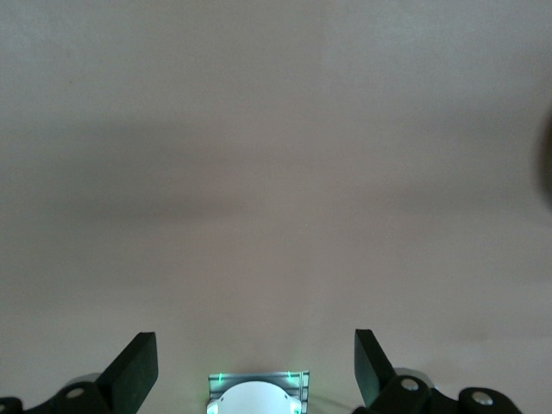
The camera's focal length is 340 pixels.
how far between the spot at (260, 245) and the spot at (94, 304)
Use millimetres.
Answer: 301 mm.
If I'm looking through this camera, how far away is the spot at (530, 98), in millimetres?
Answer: 459 mm.
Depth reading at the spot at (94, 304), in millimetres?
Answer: 557 mm.
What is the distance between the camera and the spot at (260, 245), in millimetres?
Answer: 527 mm.
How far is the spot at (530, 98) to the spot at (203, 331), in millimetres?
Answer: 623 mm.
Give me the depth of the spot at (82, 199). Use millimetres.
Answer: 483 mm.
